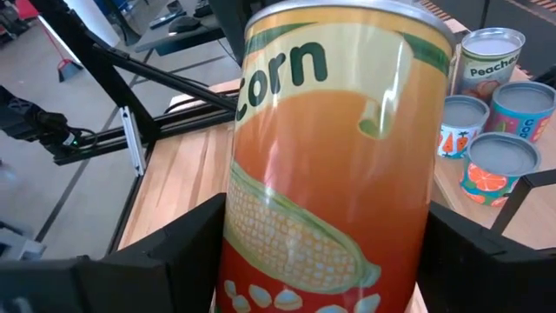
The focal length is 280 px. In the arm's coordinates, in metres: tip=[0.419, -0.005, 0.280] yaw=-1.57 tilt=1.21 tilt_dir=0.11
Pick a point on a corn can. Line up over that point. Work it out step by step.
Corn can: pixel (334, 165)
Where the gripper would land: (309, 206)
Gap right in the image ≈ 0.013 m
Gap up in the image ≈ -0.019 m (as if seen from straight overhead; perspective puts the point's pixel above the landing spot)
Image right, in the arm's axes = (cos(yaw), sin(yaw)) = (cos(-1.57), sin(-1.57)) = (0.001, -1.000)
Image up, in the arm's axes = (-sin(yaw), cos(yaw)) = (1.000, 0.001)
Move = gap right · image right + gap up · image up = 0.013 · (0.001, -1.000) + (-0.019) · (1.000, 0.001) = (-0.019, -0.013) m
Target = tip + move = (0.419, -0.005) + (-0.019, -0.013) = (0.400, -0.018) m
Length of the move = √((-0.019)² + (-0.013)²) = 0.023 m
Lined up before the move (within 0.02 m)? 0.023 ≥ 0.02, so no
